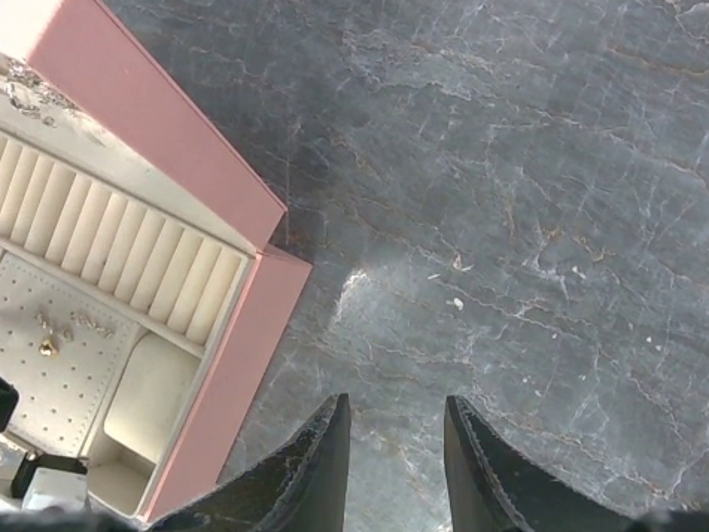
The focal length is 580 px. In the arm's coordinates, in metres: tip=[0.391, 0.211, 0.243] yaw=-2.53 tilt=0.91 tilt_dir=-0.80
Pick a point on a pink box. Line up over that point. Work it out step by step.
Pink box: at (100, 221)
Spot straight below the gripper: (469, 368)
Error right in the image ≈ -0.212 m
Error up in the image ≈ 0.089 m
Image right, in the arm's axes = (cos(yaw), sin(yaw)) = (cos(-2.53), sin(-2.53)) = (-0.819, -0.574)
Image up, in the arm's axes = (-sin(yaw), cos(yaw)) = (0.574, -0.819)
Move = error right · image right + error up · image up = -0.212 · (-0.819, -0.574) + 0.089 · (0.574, -0.819) = (0.225, 0.049) m
Target = tip + move = (0.391, 0.211) + (0.225, 0.049) = (0.616, 0.260) m
Distance to move = √(0.225² + 0.049²) = 0.230 m
Lined up before moving (within 0.02 m)? 0.230 ≥ 0.02, so no
